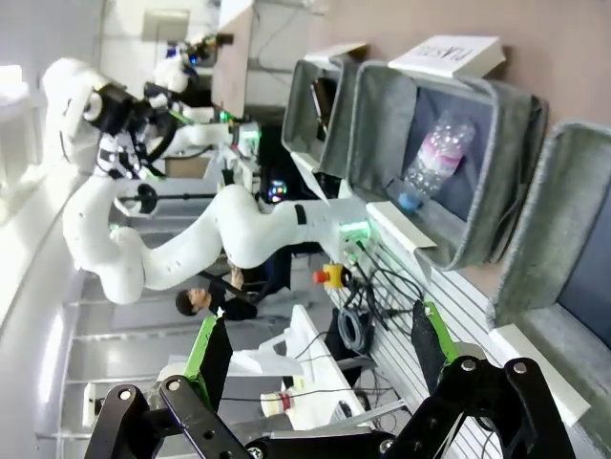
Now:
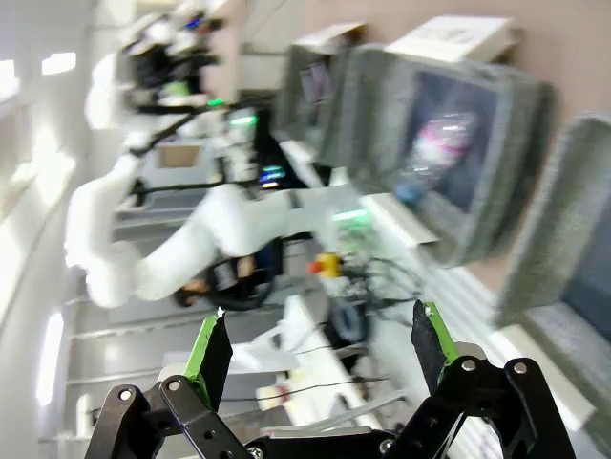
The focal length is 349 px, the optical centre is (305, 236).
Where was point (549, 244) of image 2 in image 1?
[541, 247]
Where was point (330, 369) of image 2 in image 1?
[333, 377]
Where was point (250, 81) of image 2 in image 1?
[257, 97]
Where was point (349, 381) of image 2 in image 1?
[351, 389]
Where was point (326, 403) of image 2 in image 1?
[328, 411]
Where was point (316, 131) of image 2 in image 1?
[320, 144]
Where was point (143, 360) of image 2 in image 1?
[146, 365]
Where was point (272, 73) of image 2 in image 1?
[279, 89]
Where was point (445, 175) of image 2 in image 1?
[444, 185]
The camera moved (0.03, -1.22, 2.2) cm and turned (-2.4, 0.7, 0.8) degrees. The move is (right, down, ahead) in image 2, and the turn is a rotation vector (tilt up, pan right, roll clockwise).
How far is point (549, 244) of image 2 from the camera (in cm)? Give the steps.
In image 1: (541, 247)
Lens distortion: too large to triangulate
Depth by eye ≈ 28.1 cm
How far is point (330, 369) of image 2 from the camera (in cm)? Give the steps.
In image 1: (333, 377)
Lens distortion: too large to triangulate
Depth by eye ≈ 95.2 cm
